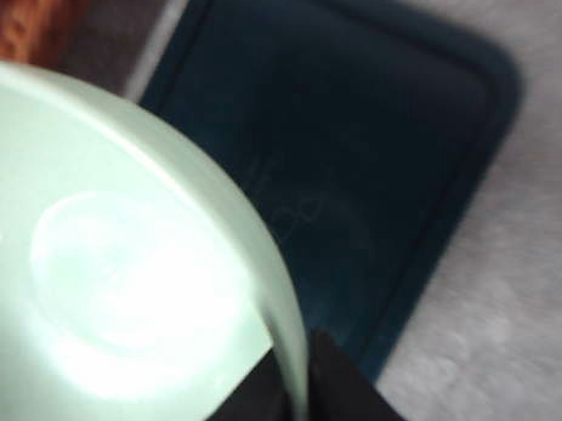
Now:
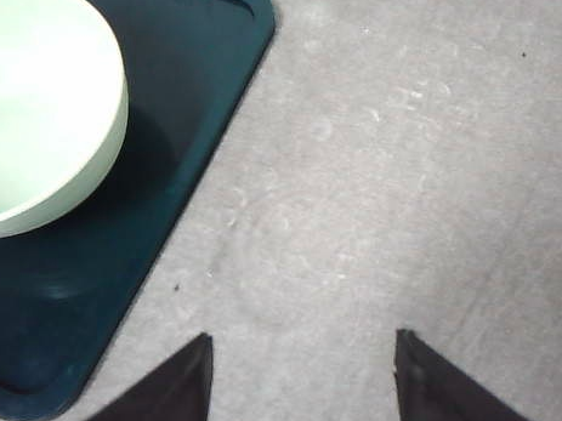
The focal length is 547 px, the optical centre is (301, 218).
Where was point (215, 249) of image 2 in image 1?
[429, 411]
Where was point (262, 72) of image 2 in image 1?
[496, 170]
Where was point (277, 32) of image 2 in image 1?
[521, 108]
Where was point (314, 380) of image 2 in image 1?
out of view
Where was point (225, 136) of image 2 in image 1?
[444, 263]
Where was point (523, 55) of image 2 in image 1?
out of view
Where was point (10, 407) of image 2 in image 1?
out of view
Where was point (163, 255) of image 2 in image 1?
hidden
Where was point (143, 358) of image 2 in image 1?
out of view
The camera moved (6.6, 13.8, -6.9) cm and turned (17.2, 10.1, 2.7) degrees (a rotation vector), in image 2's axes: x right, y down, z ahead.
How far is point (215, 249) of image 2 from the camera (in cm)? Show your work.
In image 1: (429, 411)
Lens distortion: small
With the camera's turn undone = (429, 411) rotated by (-17.2, -10.1, -2.7) degrees = (357, 610)
Shift in y = 610 − 249 = 361 px
Pixels from centre = 610 − 218 = 392 px
Depth = (focal length × move down − pixels from centre × move ahead) / shift = (547 × 13.8 − 392 × (-6.9)) / 361 = (7548.6 − (-2704.8)) / 361 = 10253.4 / 361 = 28.4 cm
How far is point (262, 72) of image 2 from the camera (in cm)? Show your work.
In image 1: (496, 170)
Lens distortion: small
With the camera's turn undone = (496, 170) rotated by (-17.2, -10.1, -2.7) degrees = (396, 328)
Shift in y = 328 − 72 = 256 px
Pixels from centre = 328 − 218 = 110 px
Depth = (focal length × move down − pixels from centre × move ahead) / shift = (547 × 13.8 − 110 × (-6.9)) / 256 = (7548.6 − (-759)) / 256 = 8307.6 / 256 = 32.5 cm
